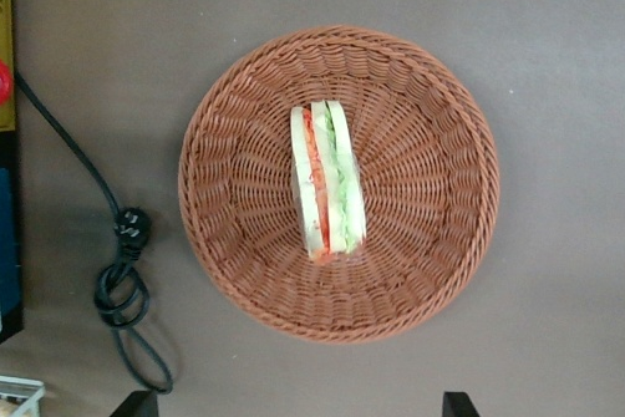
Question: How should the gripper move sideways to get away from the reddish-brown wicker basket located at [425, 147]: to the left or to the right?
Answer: left

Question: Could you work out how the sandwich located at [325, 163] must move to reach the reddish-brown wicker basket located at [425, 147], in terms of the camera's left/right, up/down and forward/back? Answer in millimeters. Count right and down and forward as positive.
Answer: +93, -25, +57

